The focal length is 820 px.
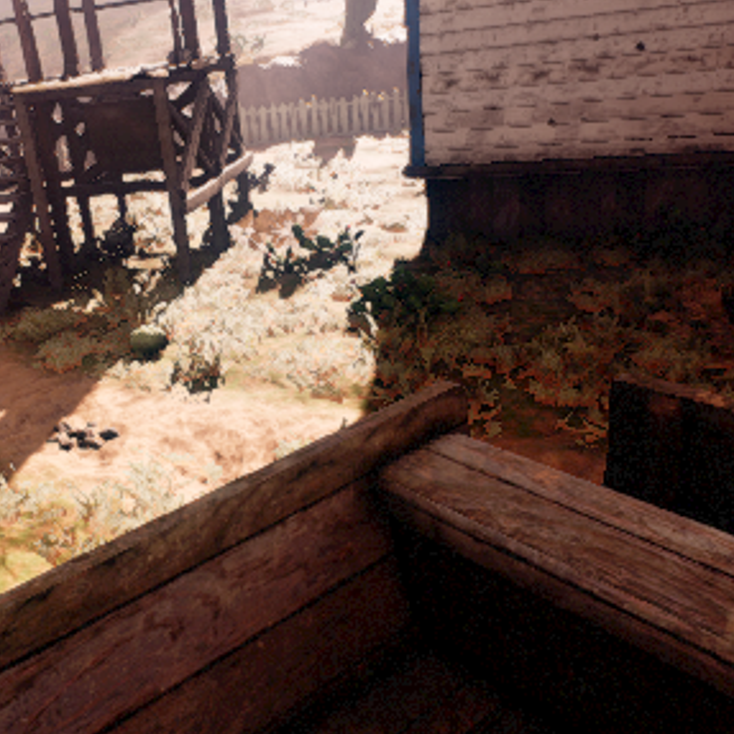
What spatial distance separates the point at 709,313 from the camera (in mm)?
6728

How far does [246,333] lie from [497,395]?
96.9 inches

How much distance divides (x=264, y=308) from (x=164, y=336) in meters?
1.09

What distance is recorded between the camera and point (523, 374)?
6485 mm

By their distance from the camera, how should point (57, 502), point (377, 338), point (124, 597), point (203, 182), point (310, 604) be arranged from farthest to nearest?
point (203, 182), point (377, 338), point (57, 502), point (310, 604), point (124, 597)

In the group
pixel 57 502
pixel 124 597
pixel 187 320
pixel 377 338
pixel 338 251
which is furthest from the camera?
pixel 338 251

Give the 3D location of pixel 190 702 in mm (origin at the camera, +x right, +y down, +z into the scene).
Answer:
(-449, 828, 2020)

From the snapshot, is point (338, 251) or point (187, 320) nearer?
point (187, 320)

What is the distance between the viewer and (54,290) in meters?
9.33

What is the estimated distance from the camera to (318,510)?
2.25 meters

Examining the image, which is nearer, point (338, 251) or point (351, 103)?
point (338, 251)

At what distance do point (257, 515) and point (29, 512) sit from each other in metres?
3.47

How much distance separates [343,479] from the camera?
90.7 inches

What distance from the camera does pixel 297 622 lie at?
2.24 meters

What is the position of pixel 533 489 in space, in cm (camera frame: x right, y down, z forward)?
(40, 31, 223)

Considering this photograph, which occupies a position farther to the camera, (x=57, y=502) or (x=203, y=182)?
(x=203, y=182)

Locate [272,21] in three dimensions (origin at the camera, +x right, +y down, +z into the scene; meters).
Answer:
(-3.37, -11.92, 27.52)

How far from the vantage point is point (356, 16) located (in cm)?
2206

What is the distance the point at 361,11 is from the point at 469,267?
16.1m

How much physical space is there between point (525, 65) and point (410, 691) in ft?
26.5

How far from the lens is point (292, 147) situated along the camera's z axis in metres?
18.4

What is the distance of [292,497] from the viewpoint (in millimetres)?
2180

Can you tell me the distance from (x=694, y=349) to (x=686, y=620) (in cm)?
521
